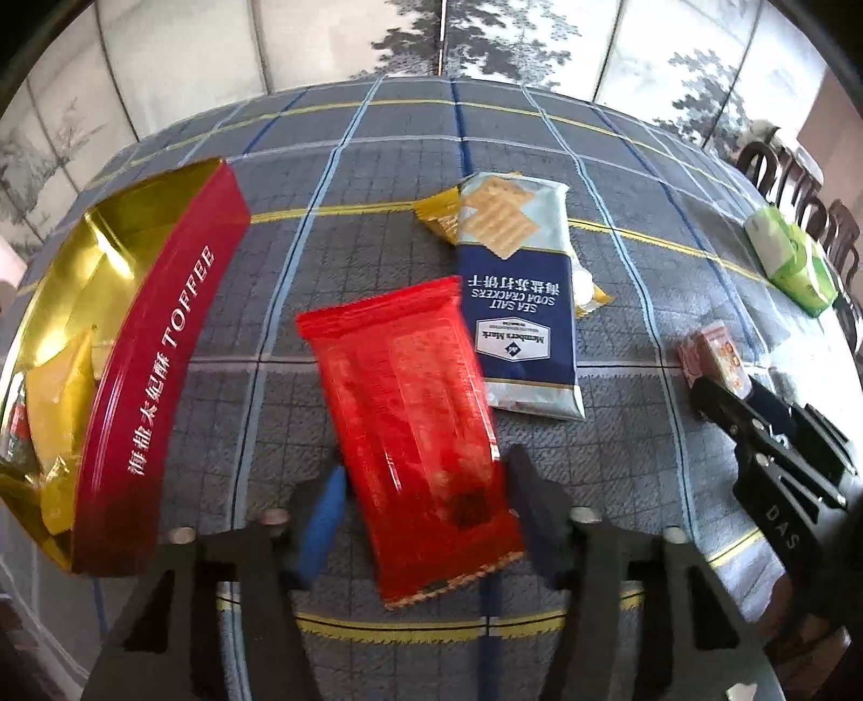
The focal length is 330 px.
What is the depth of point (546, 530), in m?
0.069
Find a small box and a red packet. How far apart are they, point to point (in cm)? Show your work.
Small box: at (715, 359), depth ≈ 12.6 cm
Red packet: at (410, 426), depth ≈ 10.2 cm
Offset across the image ≈ 15.6 cm
Depth offset = 12.6 − 10.2 = 2.4 cm
Total distance = √(offset across the image² + depth offset²) = √(15.6² + 2.4²) = 15.8 cm
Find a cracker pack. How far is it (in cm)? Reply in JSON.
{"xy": [518, 302], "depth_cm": 13.0}
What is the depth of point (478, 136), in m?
0.244
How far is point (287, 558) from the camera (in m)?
0.061
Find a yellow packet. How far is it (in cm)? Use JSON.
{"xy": [440, 219], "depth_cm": 16.3}
